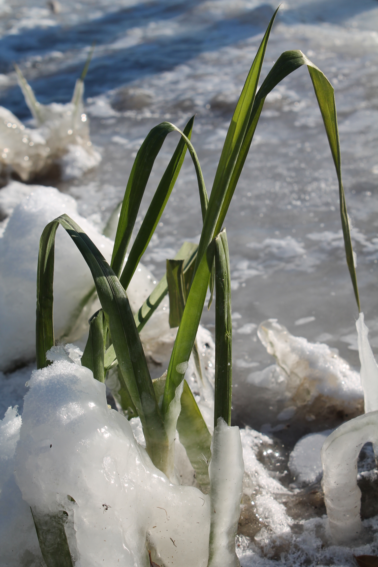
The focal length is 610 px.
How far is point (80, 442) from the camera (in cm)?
41.6
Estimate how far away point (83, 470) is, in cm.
41.2
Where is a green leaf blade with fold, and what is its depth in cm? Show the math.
Position in the image: (231, 147)
Opposite edges: (195, 269), (277, 8)
Size in the image = √((277 - 195)² + (269 - 8)²) = 274 px
True size ≈ 19.7 cm
Depth = focal length × true size / size in the image = 610 × 19.7 / 274 = 43.9 cm
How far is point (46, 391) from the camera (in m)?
0.433
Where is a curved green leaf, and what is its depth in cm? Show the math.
Position in the image: (115, 327)
Opposite edges: (50, 223), (163, 470)
Size in the image = √((163 - 50)² + (470 - 223)²) = 272 px
True size ≈ 20.3 cm
Depth = focal length × true size / size in the image = 610 × 20.3 / 272 = 45.5 cm
